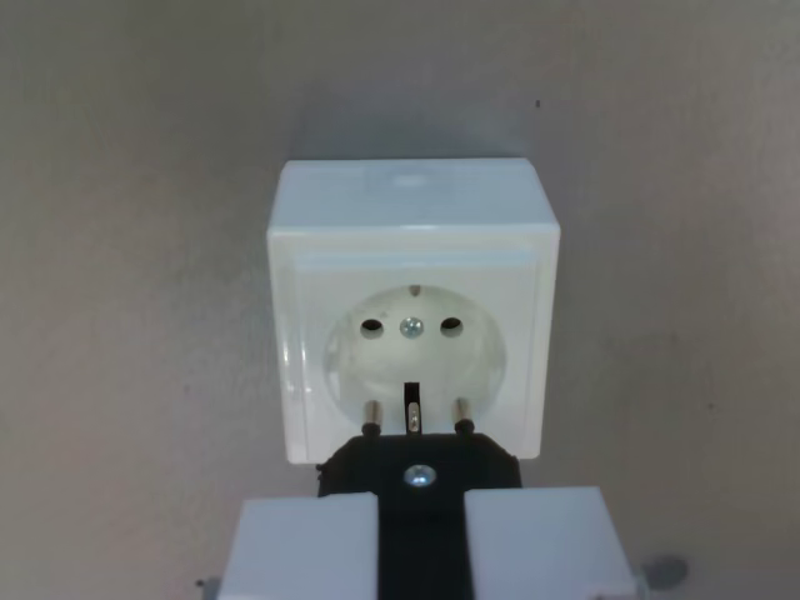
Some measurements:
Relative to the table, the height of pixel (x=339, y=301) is 5.0 centimeters.
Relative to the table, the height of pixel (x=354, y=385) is 4.3 centimeters.
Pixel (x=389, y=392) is 3.7 centimeters above the table.
